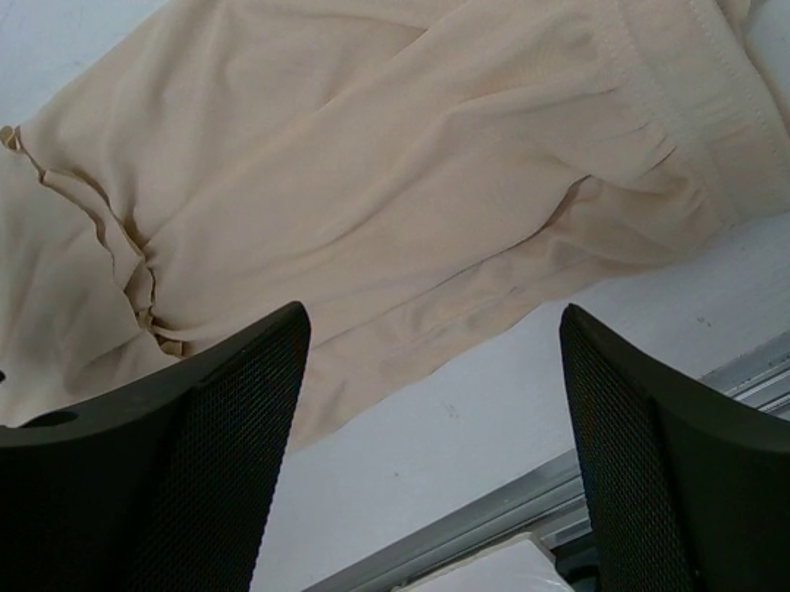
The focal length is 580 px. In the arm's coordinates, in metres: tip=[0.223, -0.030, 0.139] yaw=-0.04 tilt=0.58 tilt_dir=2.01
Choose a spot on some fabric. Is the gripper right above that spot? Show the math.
Fabric: pixel (428, 112)
Where the gripper would land: (518, 194)
Gap right in the picture ≈ -0.045 m
Gap up in the picture ≈ 0.031 m
Picture right, in the arm's axes = (cos(yaw), sin(yaw)) = (cos(-0.04), sin(-0.04)) = (0.999, -0.040)
Picture up, in the arm's axes = (-sin(yaw), cos(yaw)) = (0.040, 0.999)
Move = gap right · picture right + gap up · picture up = -0.045 · (0.999, -0.040) + 0.031 · (0.040, 0.999) = (-0.044, 0.033) m
Target = tip + move = (0.223, -0.030) + (-0.044, 0.033) = (0.179, 0.003) m
Distance to move = √((-0.044)² + 0.033²) = 0.055 m
Lined up (within 0.02 m)? 0.055 ≥ 0.02, so no
